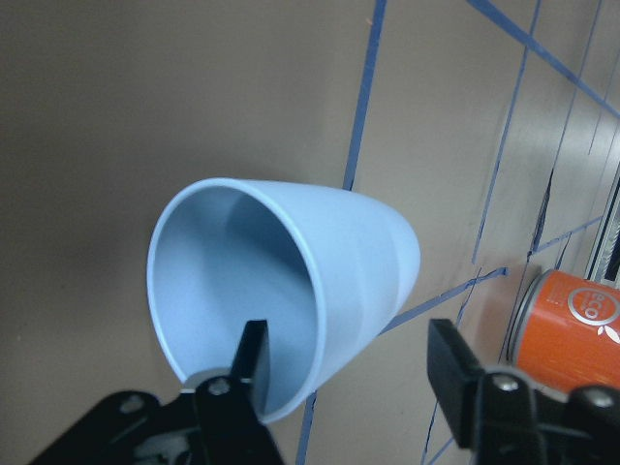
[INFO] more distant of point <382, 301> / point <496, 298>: point <496, 298>
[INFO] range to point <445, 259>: 397 mm
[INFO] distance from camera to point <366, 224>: 166 mm
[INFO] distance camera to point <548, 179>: 602 mm
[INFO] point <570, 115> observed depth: 591 mm
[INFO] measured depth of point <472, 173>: 389 mm
